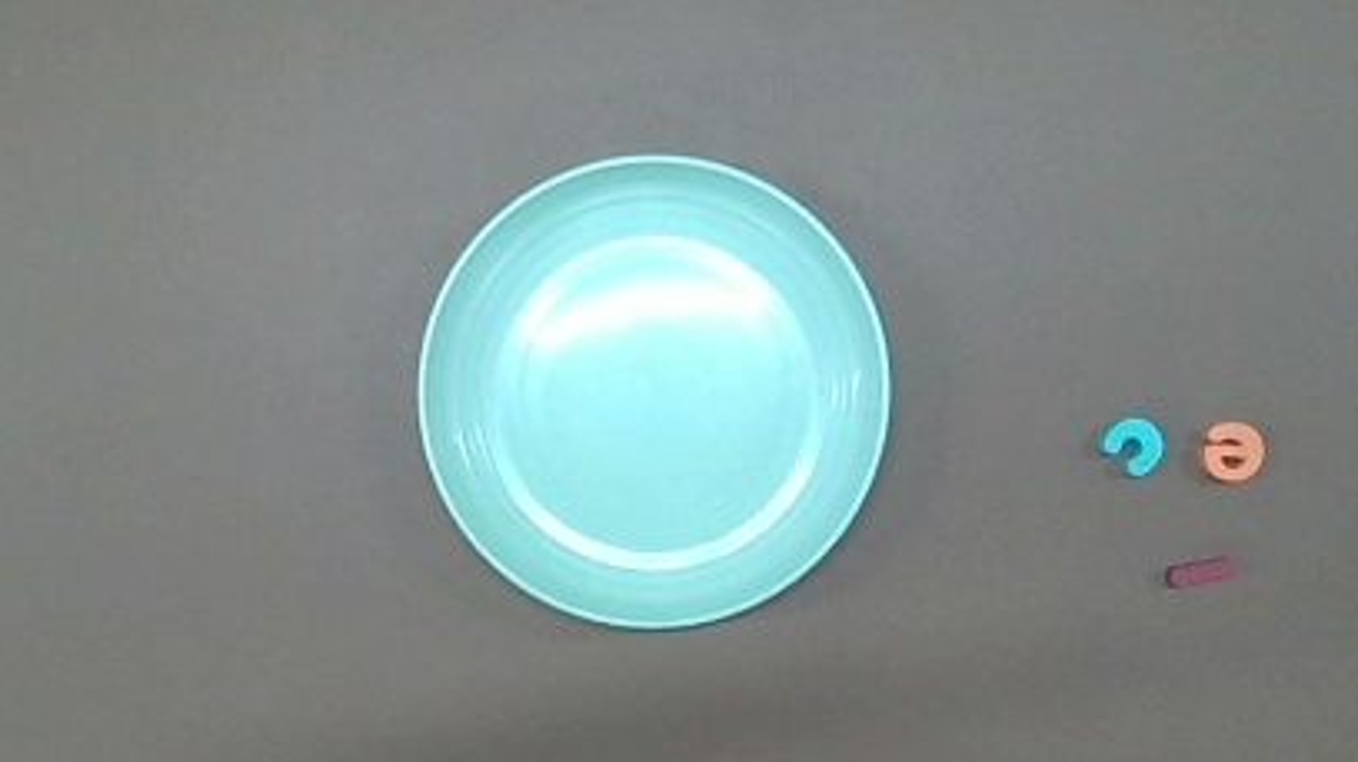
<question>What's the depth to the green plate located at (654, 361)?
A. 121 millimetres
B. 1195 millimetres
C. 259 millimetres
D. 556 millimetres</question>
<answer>D. 556 millimetres</answer>
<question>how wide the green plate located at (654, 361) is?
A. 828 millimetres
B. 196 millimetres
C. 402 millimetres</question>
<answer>B. 196 millimetres</answer>
